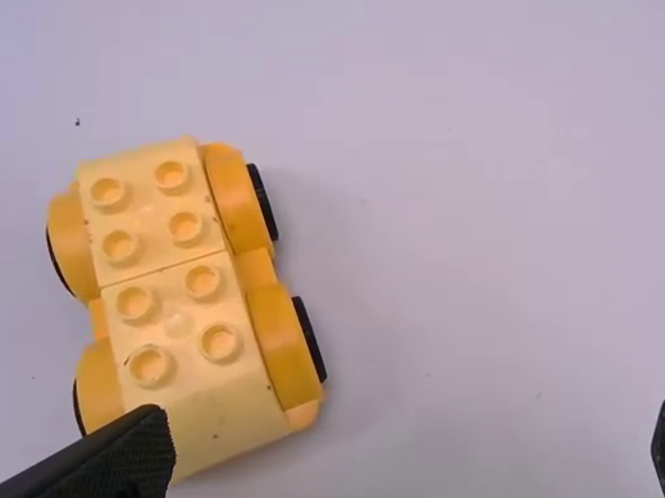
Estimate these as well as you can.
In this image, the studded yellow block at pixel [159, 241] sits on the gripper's left.
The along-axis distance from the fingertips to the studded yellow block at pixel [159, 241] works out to 4.6 centimeters.
